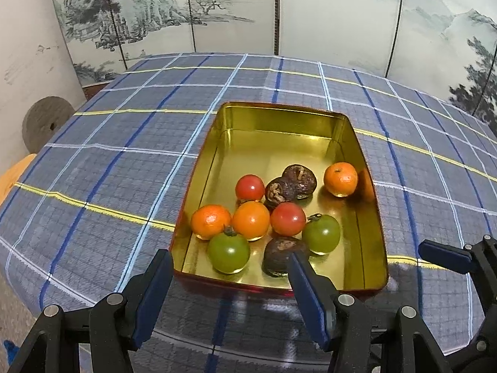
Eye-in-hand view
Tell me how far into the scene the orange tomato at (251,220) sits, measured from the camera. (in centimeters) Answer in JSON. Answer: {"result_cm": 20.4}
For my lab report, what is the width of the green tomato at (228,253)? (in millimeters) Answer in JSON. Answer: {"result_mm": 36}
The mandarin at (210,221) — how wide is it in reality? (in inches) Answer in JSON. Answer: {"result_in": 1.5}
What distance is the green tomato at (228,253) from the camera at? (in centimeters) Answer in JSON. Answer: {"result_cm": 18.3}
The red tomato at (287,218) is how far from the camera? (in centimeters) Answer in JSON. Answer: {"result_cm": 20.0}
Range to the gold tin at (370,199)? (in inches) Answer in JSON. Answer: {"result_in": 7.6}
